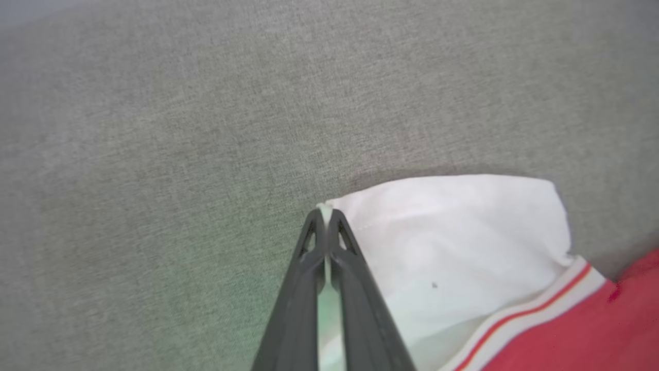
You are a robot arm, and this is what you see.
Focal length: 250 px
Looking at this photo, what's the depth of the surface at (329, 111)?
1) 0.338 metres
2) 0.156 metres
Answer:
2) 0.156 metres
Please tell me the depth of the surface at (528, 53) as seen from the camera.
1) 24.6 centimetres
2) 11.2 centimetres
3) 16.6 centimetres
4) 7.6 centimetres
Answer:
3) 16.6 centimetres
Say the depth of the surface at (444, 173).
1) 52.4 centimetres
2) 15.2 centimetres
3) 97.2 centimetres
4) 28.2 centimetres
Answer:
2) 15.2 centimetres
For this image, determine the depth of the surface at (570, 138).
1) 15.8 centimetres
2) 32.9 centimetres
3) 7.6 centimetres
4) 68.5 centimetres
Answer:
1) 15.8 centimetres
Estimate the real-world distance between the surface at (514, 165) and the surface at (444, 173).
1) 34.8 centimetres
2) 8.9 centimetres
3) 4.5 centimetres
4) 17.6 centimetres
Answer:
3) 4.5 centimetres
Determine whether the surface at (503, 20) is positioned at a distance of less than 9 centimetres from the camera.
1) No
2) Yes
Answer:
1) No
